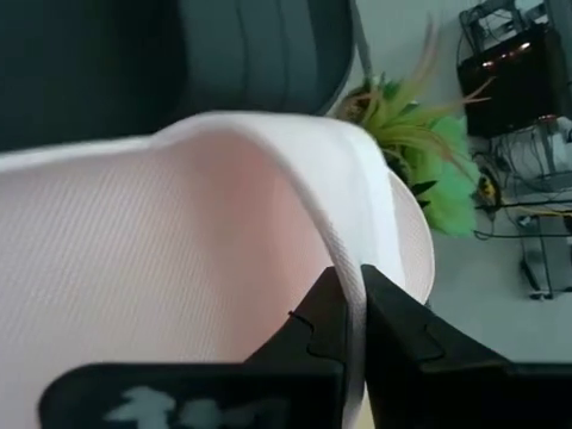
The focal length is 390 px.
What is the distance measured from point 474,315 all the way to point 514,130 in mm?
1078

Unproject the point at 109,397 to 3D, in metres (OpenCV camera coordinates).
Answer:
(-0.016, 0.017, 0.036)

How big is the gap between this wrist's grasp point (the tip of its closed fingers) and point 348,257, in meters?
0.02

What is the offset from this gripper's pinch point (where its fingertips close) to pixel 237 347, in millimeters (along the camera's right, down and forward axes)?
(-35, 28, 29)

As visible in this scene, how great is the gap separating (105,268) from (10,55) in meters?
0.07

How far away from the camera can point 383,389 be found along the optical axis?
0.07 meters

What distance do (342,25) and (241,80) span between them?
0.09 meters

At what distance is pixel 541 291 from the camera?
232.1 centimetres

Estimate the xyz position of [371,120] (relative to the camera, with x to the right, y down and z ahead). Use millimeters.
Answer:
(51, -56, 226)

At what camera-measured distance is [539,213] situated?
89.51 inches

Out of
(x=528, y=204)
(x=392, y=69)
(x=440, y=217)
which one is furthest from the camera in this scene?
(x=528, y=204)

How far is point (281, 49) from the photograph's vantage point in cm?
13.7

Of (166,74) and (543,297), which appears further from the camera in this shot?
(543,297)

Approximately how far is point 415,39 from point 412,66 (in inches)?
6.95

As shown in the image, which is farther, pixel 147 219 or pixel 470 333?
pixel 470 333

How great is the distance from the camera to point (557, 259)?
7.916 feet

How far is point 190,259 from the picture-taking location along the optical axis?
5.34 inches

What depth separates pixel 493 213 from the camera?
2266 millimetres

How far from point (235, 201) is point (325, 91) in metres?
0.07

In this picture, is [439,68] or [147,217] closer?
[147,217]

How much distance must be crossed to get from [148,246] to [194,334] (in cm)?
3.5

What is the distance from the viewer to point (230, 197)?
135 millimetres

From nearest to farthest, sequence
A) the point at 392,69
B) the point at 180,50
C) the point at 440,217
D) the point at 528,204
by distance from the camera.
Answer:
1. the point at 180,50
2. the point at 440,217
3. the point at 392,69
4. the point at 528,204

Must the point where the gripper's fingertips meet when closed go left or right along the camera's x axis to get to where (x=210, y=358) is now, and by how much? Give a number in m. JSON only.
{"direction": "left", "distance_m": 0.044}

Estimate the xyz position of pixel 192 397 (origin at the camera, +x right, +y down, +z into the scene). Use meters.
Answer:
(-0.009, 0.017, 0.036)

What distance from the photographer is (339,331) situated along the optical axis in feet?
0.22

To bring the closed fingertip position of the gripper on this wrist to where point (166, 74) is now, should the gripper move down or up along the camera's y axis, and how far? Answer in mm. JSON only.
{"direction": "up", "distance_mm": 62}
